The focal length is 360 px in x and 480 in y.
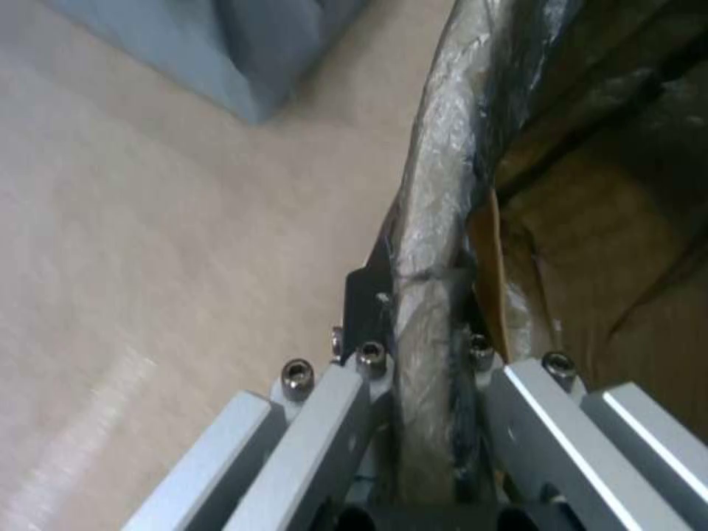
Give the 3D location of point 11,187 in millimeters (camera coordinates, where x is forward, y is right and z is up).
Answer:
(608, -587, 106)

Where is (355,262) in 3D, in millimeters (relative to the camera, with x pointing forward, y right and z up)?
(516, 1, 8)

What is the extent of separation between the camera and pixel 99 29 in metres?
0.740

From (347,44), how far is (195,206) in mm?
389

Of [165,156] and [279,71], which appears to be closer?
[279,71]

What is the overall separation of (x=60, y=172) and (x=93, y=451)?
1.317ft

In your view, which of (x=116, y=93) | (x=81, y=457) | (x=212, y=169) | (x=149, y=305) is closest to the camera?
(x=81, y=457)

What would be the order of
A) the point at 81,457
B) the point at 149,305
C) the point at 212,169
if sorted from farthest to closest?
1. the point at 212,169
2. the point at 149,305
3. the point at 81,457

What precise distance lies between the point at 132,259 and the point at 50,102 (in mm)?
381

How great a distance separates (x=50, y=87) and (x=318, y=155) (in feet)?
1.880

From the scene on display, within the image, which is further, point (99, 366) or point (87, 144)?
point (87, 144)

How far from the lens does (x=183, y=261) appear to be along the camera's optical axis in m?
0.534

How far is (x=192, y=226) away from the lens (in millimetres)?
559

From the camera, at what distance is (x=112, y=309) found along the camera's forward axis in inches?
19.90

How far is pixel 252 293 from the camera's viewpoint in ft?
1.662

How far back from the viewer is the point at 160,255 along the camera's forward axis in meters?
0.539

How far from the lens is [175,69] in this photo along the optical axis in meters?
0.662

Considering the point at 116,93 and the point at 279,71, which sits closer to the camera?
the point at 279,71

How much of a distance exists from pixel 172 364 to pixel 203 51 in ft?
1.230

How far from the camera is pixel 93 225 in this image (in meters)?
0.568

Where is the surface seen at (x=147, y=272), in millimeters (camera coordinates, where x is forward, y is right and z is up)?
(528, -306, -3)

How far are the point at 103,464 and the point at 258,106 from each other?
44.4 cm

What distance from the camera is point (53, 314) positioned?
0.506m
